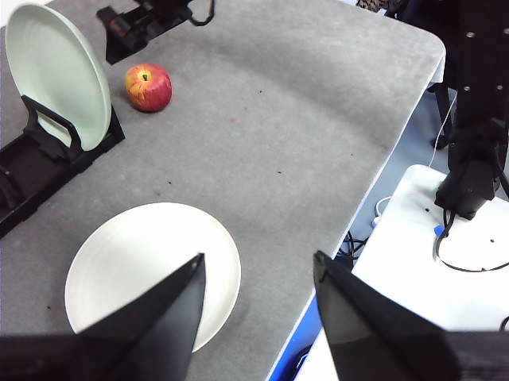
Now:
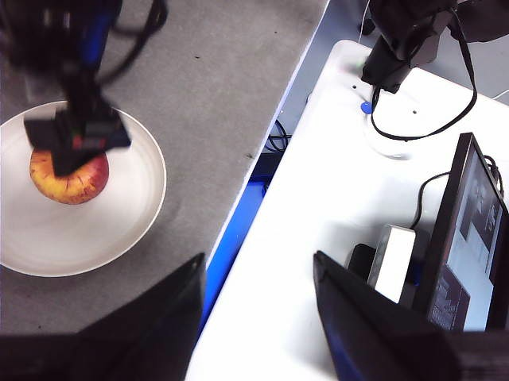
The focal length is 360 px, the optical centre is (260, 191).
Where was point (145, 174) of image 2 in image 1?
[221, 274]
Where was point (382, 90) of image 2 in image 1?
[456, 215]
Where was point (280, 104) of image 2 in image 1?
[352, 219]
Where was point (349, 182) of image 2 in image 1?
[421, 308]
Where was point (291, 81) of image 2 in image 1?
[364, 199]
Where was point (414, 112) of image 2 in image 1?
[492, 240]
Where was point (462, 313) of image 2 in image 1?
out of view
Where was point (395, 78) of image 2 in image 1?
[470, 204]
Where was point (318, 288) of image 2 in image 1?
on the gripper
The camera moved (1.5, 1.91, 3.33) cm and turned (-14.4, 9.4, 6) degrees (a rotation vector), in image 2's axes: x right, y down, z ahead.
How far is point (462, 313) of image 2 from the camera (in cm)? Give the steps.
In image 1: out of view, so can't triangulate
Depth ≈ 32.1 cm
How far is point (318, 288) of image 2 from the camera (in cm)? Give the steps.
In image 1: it moves with the camera, so can't triangulate
Depth ≈ 12.3 cm
